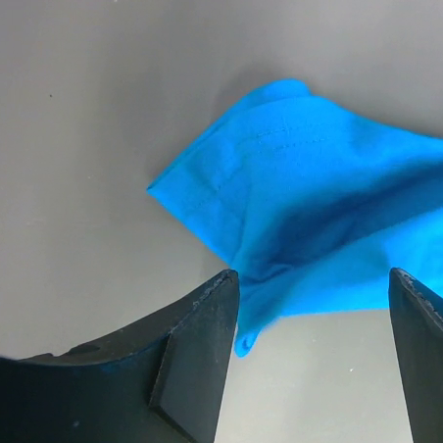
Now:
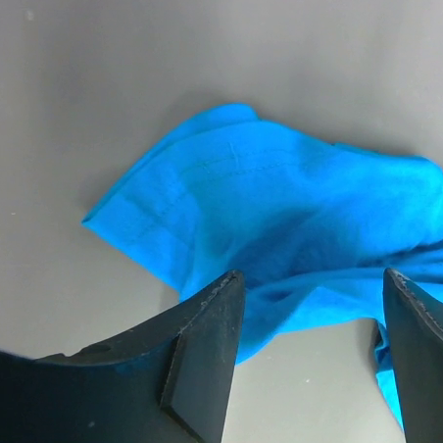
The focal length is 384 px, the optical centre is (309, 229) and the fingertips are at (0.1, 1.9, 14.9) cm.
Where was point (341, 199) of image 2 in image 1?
[391, 176]
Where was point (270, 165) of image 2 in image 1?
[319, 138]
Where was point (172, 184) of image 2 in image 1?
[229, 159]
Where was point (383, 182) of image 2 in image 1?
[436, 162]
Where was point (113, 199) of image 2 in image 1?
[175, 170]
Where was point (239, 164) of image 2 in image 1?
[290, 137]
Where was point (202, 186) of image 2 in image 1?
[255, 158]
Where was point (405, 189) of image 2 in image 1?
out of view
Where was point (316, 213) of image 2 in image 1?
[364, 191]
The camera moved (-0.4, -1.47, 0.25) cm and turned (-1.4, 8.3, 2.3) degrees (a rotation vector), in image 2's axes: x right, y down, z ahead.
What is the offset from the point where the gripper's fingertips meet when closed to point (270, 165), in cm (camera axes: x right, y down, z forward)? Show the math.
In image 1: (319, 138)
Lens distortion: small
Without the rotation = (319, 138) rotated by (1.4, -8.3, -2.3) degrees = (259, 128)
Shift in y = 128 - 165 = -37 px
Pixels from centre = 128 - 229 = -101 px
Depth = (focal length * move down - pixels from centre * move ahead) / shift = (384 * (-1.47) - (-101) * 0.25) / (-37) = (-564.48 - (-25.25)) / (-37) = -539.23 / (-37) = 14.6 cm
Right of the camera = (x - centre x) * depth / focal length = (270 - 309) * 14.6 / 384 = -1.5 cm
Down from the camera = (y - centre y) * depth / focal length = (165 - 229) * 14.6 / 384 = -2.4 cm
From the fingertips = (right, down, depth) - fingertips = (-1.5, -2.4, 14.6) - (0.1, 1.9, 14.9) = (-1.6, -4.3, -0.3) cm
Would the fingertips close on that exact spot? no
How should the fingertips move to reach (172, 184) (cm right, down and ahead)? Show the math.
In image 1: (229, 159)
Lens distortion: small
Without the rotation = (229, 159) rotated by (1.4, -8.3, -2.3) degrees = (165, 151)
Shift in y = 151 - 184 = -33 px
Pixels from centre = 151 - 229 = -78 px
Depth = (focal length * move down - pixels from centre * move ahead) / shift = (384 * (-1.47) - (-78) * 0.25) / (-33) = (-564.48 - (-19.5)) / (-33) = -544.98 / (-33) = 16.5 cm
Right of the camera = (x - centre x) * depth / focal length = (172 - 309) * 16.5 / 384 = -5.9 cm
Down from the camera = (y - centre y) * depth / focal length = (184 - 229) * 16.5 / 384 = -1.9 cm
From the fingertips = (right, down, depth) - fingertips = (-5.9, -1.9, 16.5) - (0.1, 1.9, 14.9) = (-6.0, -3.8, 1.6) cm
Would the fingertips close on that exact spot? no
